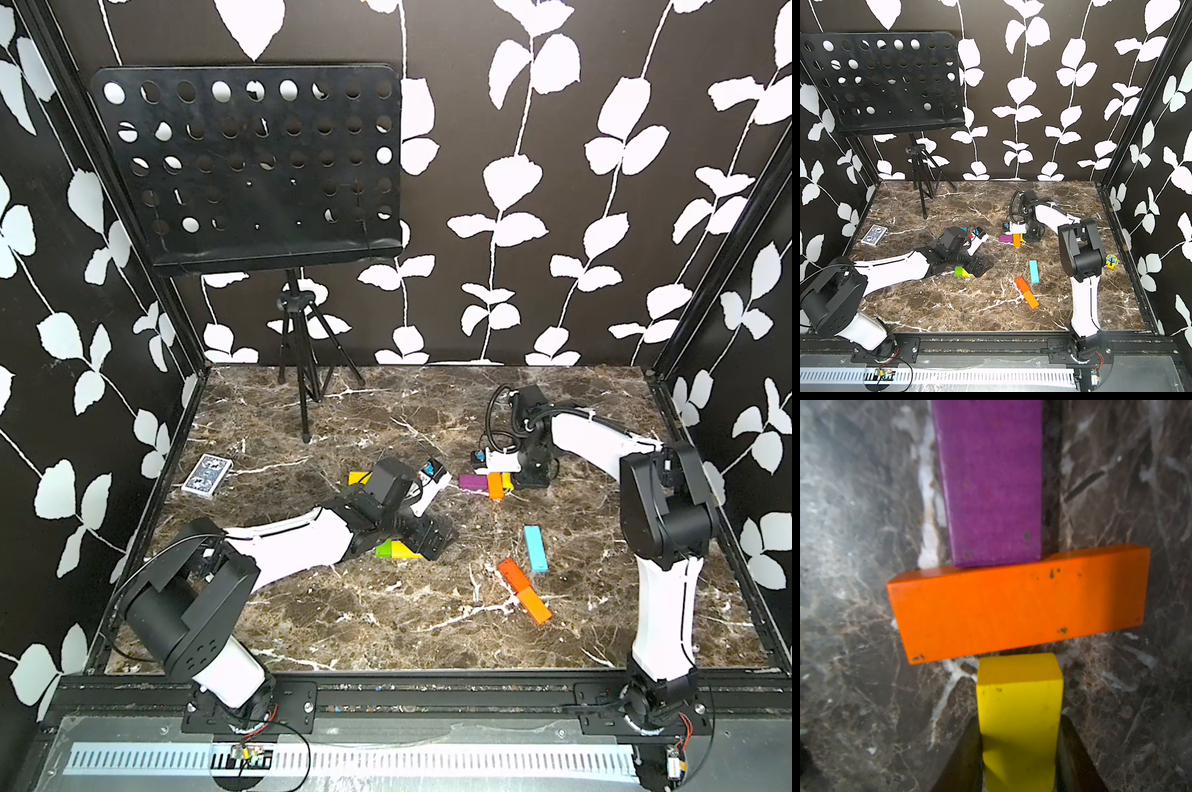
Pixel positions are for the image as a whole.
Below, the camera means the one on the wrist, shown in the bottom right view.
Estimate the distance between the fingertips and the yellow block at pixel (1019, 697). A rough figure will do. Approx. 1 in.
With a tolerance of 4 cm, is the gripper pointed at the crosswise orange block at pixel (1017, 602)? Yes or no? No.
